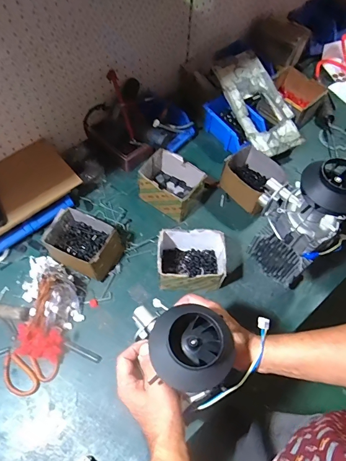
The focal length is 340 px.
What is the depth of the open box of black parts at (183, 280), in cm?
77.8
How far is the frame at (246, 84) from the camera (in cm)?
96.7
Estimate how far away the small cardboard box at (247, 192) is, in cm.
90.8
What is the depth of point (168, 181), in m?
0.828
